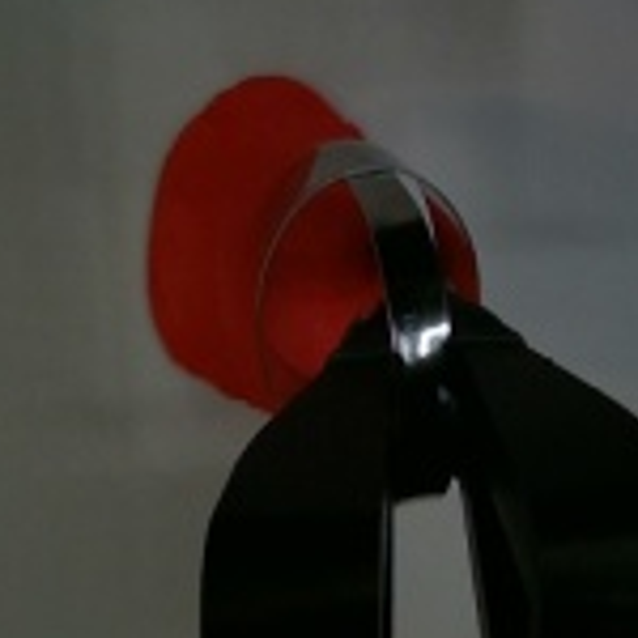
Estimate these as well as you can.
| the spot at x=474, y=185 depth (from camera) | 236 mm |
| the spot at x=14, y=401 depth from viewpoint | 245 mm |
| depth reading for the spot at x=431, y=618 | 265 mm |
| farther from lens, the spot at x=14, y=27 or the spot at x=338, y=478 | The spot at x=14, y=27 |
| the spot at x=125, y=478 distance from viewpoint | 251 mm |
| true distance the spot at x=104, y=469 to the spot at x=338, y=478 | 189 mm |
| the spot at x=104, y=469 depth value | 251 mm |
